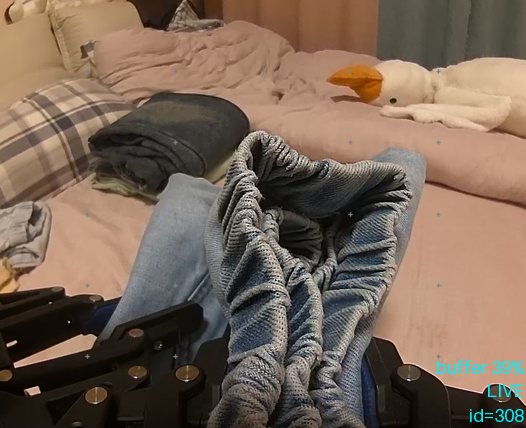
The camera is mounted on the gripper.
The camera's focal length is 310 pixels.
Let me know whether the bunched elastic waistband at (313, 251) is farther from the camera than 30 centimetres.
no
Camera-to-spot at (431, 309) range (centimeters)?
22.5 centimetres from the camera.
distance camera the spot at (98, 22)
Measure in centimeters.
The spot at (98, 22) sits about 74.3 centimetres away.
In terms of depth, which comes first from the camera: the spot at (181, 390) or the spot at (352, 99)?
Closer: the spot at (181, 390)
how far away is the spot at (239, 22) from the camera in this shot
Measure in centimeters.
It's 102.7 centimetres away.
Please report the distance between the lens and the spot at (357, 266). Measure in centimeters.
It's 10.7 centimetres away.
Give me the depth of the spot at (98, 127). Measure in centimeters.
50.7 centimetres from the camera.
